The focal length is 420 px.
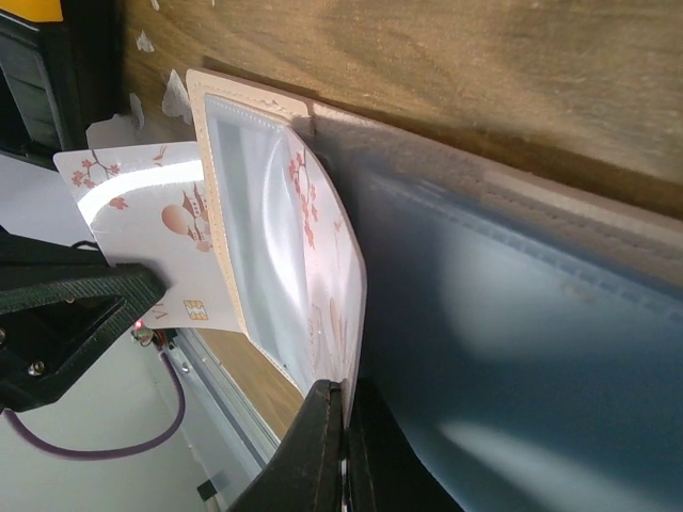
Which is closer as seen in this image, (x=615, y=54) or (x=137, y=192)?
(x=615, y=54)

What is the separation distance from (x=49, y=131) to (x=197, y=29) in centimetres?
12.2

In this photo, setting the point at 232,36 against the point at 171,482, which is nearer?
the point at 232,36

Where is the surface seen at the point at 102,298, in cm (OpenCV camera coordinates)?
(-10.6, 1.8, 18.2)

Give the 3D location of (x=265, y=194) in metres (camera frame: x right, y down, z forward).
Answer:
(-0.020, -0.016, 0.107)

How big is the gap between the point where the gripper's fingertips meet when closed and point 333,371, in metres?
0.007

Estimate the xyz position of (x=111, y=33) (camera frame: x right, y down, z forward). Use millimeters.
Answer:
(-98, -95, 175)

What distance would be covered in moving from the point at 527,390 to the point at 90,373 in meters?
0.947

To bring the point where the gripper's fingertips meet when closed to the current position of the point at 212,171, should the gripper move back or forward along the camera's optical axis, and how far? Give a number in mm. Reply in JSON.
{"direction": "forward", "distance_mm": 32}

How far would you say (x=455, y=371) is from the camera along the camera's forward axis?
7.5 centimetres

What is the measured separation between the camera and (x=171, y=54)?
138 mm

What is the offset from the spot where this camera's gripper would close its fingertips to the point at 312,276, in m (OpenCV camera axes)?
(-0.008, -0.028, 0.001)

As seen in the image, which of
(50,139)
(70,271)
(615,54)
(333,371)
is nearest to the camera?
(615,54)

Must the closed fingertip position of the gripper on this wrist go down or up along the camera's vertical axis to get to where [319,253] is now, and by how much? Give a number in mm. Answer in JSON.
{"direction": "up", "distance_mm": 34}

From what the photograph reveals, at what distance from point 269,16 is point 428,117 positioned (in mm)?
47

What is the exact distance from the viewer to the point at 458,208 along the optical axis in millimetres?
61

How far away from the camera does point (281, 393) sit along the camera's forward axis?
0.614 feet

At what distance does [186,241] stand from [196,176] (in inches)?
1.13

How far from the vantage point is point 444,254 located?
2.59 inches

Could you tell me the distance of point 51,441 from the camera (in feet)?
2.704

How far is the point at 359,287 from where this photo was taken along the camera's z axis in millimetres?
75

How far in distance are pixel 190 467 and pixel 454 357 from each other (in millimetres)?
1035

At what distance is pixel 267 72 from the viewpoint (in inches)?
3.78

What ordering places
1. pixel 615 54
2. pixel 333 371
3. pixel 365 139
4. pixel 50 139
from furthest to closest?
pixel 50 139 → pixel 333 371 → pixel 365 139 → pixel 615 54

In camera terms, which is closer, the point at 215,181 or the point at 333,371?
the point at 333,371

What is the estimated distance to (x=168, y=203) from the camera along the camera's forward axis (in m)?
0.148

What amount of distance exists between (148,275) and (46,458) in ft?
3.077
